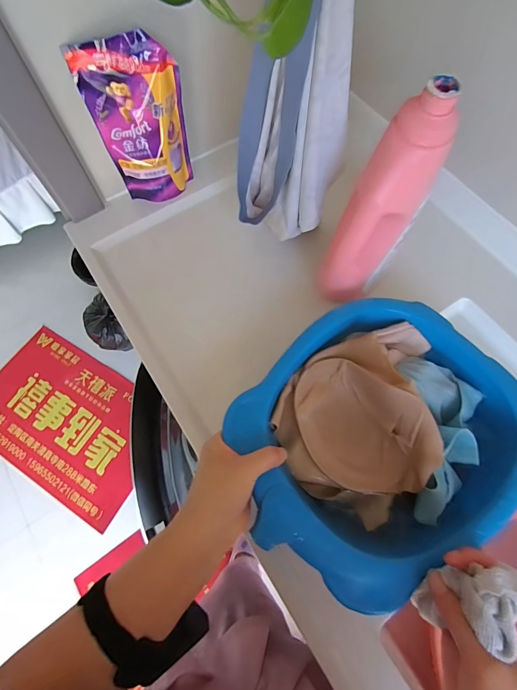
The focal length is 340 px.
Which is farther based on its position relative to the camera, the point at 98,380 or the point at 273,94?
the point at 98,380

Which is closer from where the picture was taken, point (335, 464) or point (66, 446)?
point (335, 464)

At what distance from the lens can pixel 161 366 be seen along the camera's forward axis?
0.494 m

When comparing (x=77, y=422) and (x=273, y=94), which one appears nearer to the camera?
(x=273, y=94)

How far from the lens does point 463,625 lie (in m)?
0.248

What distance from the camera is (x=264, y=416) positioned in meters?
0.361

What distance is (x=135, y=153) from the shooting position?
1.724 feet

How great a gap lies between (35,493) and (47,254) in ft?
3.569

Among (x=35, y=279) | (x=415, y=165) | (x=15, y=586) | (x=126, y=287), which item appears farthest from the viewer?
(x=35, y=279)

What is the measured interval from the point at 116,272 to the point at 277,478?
1.356ft

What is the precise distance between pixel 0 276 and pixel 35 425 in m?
0.787

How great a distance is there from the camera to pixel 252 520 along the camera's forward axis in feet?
1.064

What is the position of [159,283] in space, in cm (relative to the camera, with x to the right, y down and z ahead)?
(-16.5, -10.3, 56.5)

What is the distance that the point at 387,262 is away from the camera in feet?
1.491

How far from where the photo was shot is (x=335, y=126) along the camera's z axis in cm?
38.1

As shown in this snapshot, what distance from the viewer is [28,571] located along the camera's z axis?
1216 millimetres

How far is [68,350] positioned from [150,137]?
122.4cm

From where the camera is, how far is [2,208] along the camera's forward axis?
4.850ft

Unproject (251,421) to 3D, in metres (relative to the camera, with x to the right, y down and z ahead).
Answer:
(-0.007, 0.079, 0.352)

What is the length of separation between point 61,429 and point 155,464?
878mm

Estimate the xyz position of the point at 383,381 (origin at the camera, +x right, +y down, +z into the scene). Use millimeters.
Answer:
(130, 38, 352)

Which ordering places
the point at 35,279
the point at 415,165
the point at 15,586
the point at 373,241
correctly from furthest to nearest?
the point at 35,279, the point at 15,586, the point at 373,241, the point at 415,165

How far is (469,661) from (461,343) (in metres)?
0.298
